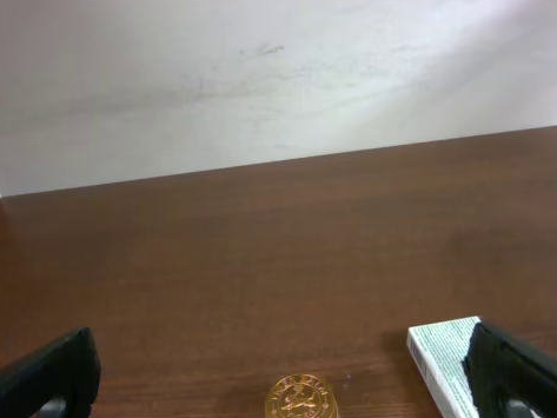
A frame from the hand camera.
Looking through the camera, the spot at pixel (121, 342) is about 33.6 centimeters away.
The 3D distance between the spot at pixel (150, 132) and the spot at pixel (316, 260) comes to 37.0 centimeters.
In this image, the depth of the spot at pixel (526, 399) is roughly 7.2 centimeters.
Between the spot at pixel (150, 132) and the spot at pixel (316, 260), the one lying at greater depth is the spot at pixel (150, 132).
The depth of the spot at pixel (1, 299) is 42.0 centimeters.
